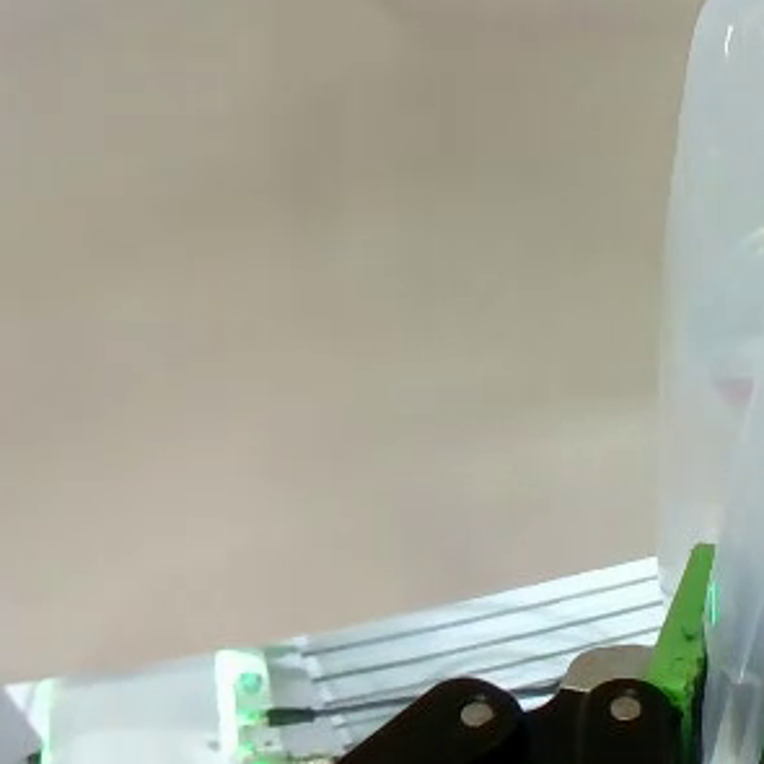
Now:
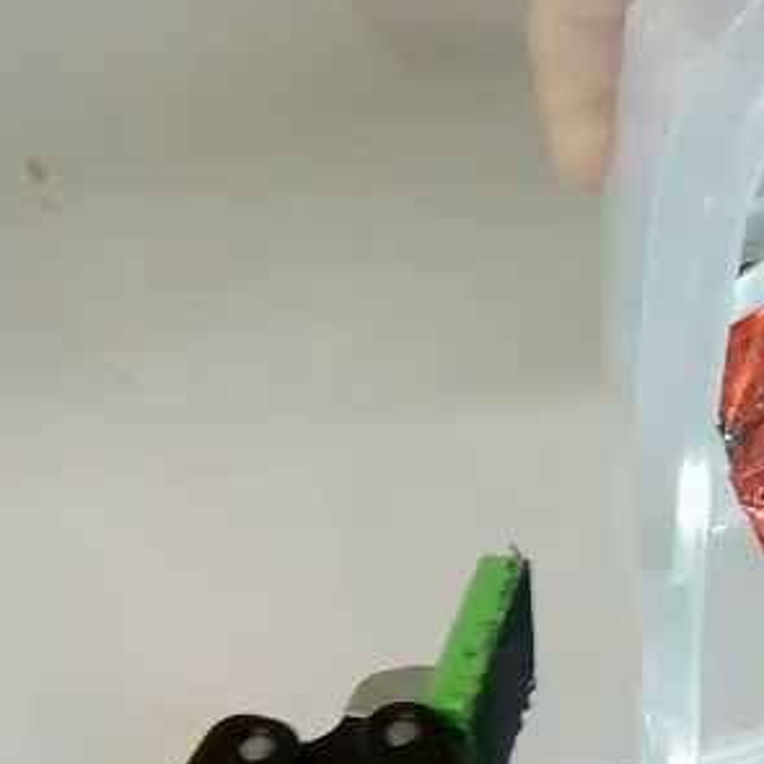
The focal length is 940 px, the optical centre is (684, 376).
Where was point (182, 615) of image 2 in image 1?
[100, 248]
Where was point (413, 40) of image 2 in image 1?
out of view
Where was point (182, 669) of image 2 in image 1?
[93, 338]
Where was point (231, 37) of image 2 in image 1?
out of view
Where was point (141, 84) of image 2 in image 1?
out of view
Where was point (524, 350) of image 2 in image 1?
out of view
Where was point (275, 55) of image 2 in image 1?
out of view
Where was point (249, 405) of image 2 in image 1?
out of view
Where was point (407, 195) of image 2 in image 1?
out of view
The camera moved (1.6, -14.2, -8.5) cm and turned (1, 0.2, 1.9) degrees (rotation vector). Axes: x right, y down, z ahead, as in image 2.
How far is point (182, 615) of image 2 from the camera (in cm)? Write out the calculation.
Match in image 1: (100, 248)
Lens distortion: too large to triangulate
Depth ≈ 37.7 cm
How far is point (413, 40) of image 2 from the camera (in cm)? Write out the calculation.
Match in image 1: out of view, so can't triangulate
Depth ≈ 29.2 cm
